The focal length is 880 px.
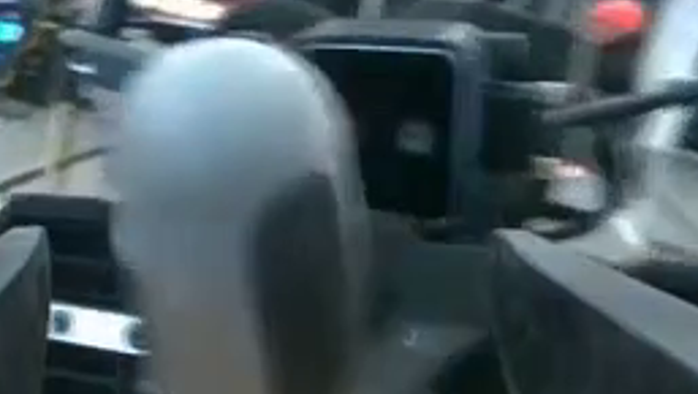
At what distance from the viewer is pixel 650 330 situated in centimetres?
8.4

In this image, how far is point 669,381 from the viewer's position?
0.079 meters

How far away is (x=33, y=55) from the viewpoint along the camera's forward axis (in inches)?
188.65

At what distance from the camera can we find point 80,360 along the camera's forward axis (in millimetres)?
209

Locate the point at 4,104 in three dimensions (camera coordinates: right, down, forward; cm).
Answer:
(-191.0, -50.4, 462.2)

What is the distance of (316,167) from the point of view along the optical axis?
4.16 inches

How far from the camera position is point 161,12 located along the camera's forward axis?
1271mm

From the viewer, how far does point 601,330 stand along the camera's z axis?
0.088 metres

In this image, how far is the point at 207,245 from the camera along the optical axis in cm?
10.2

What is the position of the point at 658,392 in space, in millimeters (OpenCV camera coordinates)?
(25, 16, 81)

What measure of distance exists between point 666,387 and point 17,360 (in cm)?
6.0

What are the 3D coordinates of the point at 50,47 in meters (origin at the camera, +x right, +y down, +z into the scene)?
(-1.726, -0.859, 4.839)

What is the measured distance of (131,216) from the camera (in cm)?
10.4
